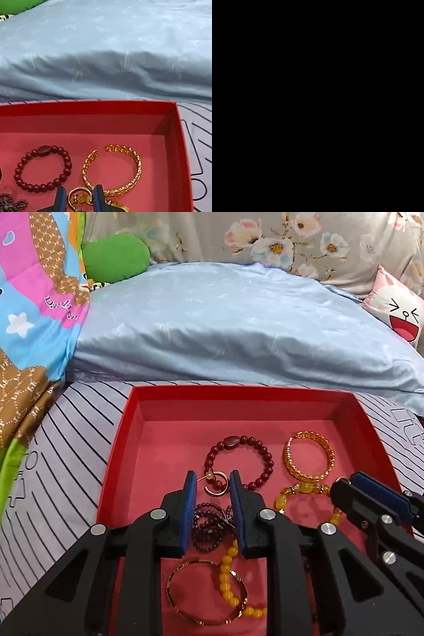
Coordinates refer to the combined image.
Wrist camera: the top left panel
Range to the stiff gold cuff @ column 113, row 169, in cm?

It's about 19.2 cm away.

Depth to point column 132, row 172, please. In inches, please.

Depth: 7.4 in.

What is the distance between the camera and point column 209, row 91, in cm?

Somewhere near 32.5 cm.

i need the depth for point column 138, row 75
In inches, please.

13.3 in from the camera.

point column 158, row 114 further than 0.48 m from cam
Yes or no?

no

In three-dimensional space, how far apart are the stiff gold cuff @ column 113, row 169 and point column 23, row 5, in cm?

My estimate is 91.2 cm.

